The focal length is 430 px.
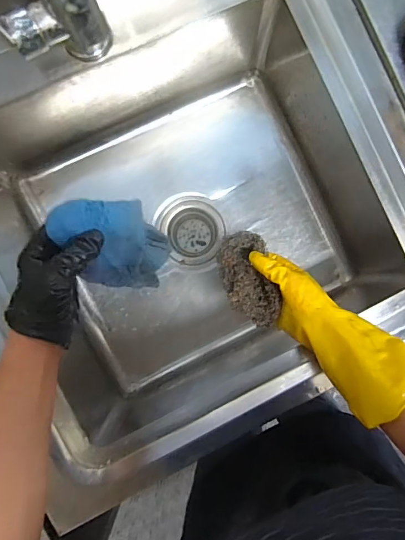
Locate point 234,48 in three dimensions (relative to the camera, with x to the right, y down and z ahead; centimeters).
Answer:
(5.1, -33.9, 65.2)

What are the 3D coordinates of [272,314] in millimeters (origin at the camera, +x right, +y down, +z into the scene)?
(87, 55, 520)

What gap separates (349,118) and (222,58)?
0.231m

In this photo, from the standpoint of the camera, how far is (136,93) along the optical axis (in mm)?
663

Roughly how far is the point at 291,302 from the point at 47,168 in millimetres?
483

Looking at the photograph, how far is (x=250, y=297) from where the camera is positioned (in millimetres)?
525

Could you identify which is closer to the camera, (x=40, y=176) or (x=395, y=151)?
(x=395, y=151)

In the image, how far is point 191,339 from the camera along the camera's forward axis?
2.465 feet

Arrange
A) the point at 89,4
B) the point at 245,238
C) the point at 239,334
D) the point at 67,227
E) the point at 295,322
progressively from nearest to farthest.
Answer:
the point at 89,4, the point at 67,227, the point at 295,322, the point at 245,238, the point at 239,334

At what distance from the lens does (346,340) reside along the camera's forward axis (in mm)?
438

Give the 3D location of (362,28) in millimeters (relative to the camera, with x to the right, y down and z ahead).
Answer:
(200, -300, 513)

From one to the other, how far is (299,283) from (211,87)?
41.0 cm

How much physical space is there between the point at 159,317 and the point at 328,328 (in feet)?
1.191

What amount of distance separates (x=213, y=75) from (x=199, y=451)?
555 mm

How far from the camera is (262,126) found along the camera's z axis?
736mm

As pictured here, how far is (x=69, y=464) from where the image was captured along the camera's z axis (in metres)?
0.502

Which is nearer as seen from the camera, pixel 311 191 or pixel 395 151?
pixel 395 151

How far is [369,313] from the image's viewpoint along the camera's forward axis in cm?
55.2

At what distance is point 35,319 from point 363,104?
44.8 centimetres

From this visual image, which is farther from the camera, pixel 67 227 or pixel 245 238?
pixel 245 238

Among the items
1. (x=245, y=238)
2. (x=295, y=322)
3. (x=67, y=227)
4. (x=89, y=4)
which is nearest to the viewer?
(x=89, y=4)

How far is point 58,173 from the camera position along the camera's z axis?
741 mm

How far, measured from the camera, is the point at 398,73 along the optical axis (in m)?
0.505
